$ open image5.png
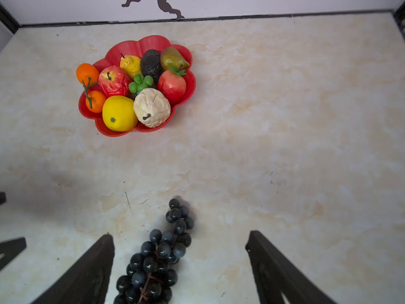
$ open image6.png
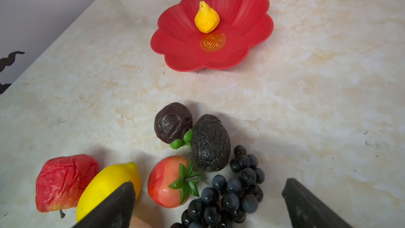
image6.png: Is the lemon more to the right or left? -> left
